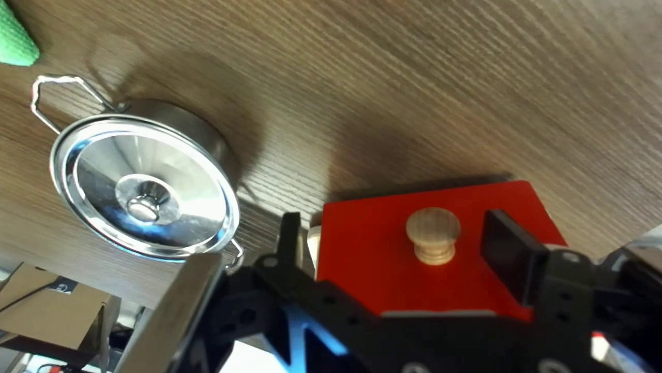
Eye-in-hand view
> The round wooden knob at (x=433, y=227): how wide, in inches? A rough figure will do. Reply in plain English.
Edge to edge, the round wooden knob at (x=433, y=227) spans 1 inch.
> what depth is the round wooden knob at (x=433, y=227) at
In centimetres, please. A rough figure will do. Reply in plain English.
From where the picture was taken, the round wooden knob at (x=433, y=227) is about 17 centimetres away.
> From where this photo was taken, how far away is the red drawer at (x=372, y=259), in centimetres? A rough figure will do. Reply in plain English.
The distance between the lens and the red drawer at (x=372, y=259) is 19 centimetres.
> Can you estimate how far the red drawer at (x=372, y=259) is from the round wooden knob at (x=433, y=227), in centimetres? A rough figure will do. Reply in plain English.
As the crow flies, the round wooden knob at (x=433, y=227) to the red drawer at (x=372, y=259) is 3 centimetres.
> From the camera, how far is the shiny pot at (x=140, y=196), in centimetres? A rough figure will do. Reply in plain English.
The distance from the camera to the shiny pot at (x=140, y=196) is 20 centimetres.
